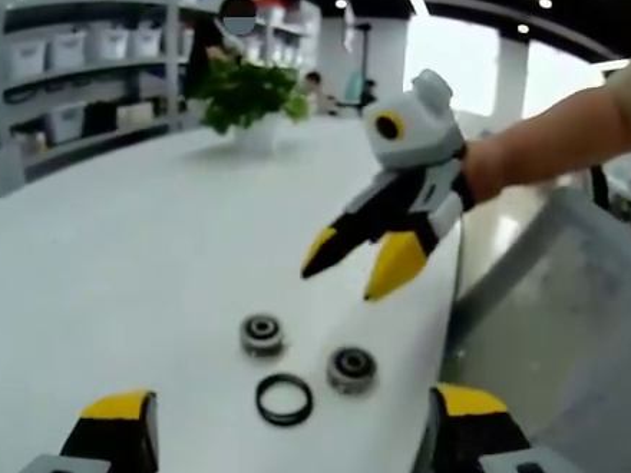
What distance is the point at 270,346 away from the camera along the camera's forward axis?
25.1 cm

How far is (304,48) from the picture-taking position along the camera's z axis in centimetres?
389.4

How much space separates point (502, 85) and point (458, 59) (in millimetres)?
841

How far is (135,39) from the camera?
1600mm

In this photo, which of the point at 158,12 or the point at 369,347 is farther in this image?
the point at 158,12

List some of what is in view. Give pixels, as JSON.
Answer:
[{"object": "ring", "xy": [284, 399]}]

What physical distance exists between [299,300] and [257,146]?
2.163 feet

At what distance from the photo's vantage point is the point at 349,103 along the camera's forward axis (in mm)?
2057

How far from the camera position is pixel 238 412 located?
0.664 ft

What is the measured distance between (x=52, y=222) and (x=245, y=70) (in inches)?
25.17

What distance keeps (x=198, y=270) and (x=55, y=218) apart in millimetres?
414

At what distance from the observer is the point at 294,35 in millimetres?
3614

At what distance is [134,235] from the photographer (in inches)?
16.65

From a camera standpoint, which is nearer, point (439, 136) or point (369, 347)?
point (439, 136)

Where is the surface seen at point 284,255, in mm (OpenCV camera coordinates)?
(-41, 26, 403)

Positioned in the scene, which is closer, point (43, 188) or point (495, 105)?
point (43, 188)

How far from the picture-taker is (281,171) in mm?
739

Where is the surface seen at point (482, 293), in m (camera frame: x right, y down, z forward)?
(0.200, 0.064, 0.320)
